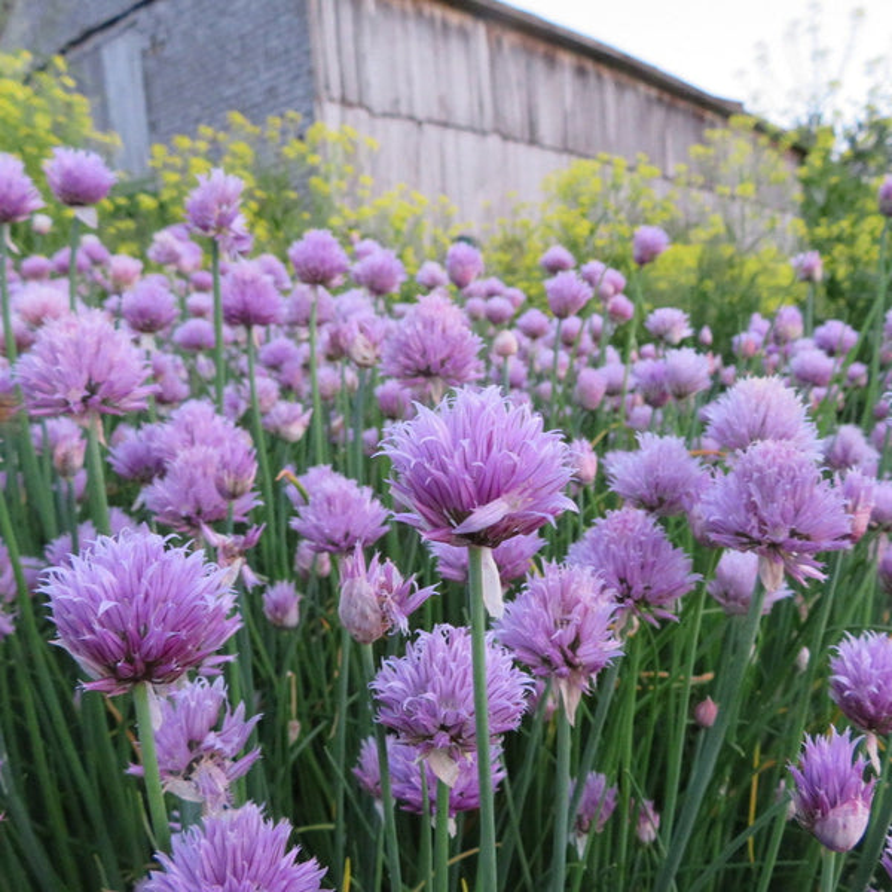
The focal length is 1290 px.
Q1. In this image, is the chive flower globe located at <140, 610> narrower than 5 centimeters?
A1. yes

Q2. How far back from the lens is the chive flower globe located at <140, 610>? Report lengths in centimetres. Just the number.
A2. 22.8

